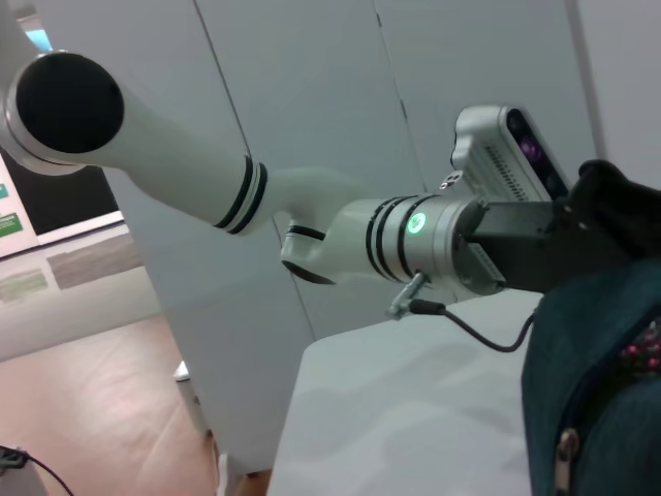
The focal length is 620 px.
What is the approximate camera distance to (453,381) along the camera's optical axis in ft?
1.833

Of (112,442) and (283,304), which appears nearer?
(283,304)

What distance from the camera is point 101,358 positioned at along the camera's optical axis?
3.201 m

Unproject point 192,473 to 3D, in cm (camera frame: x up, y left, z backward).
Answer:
(-68.0, 44.1, -191.7)

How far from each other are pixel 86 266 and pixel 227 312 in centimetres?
297.9

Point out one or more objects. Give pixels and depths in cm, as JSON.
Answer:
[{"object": "wood-look floor", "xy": [94, 414], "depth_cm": 256.3}]

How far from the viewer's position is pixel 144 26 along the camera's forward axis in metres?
1.263

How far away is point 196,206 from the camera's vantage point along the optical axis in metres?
0.453

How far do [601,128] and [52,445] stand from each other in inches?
87.10

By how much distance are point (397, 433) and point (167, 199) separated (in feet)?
0.846

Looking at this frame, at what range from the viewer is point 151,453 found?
212.5 centimetres

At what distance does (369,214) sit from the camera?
1.446ft

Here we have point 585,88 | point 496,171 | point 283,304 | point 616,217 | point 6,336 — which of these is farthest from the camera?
point 6,336

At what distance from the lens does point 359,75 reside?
4.067 feet

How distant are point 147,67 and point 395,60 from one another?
0.505 m

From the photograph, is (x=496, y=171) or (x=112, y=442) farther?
(x=112, y=442)

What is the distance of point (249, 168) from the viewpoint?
0.469 metres

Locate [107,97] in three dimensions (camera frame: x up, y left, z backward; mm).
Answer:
(97, 145, -399)
